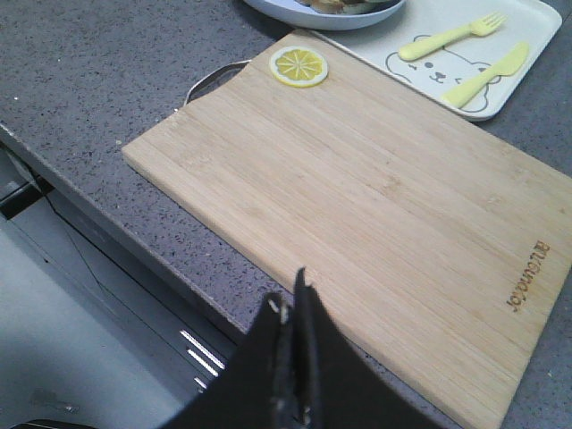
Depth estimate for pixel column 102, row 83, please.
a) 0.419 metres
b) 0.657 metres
a) 0.419 metres
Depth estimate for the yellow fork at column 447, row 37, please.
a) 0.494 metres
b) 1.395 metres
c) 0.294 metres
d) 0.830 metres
a) 0.494 metres
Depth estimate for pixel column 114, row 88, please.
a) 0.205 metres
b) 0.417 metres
b) 0.417 metres
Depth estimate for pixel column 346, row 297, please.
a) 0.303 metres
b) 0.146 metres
a) 0.303 metres
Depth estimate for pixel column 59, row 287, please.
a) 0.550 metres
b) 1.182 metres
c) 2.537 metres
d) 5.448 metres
b) 1.182 metres
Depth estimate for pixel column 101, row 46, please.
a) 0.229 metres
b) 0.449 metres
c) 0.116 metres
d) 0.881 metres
b) 0.449 metres
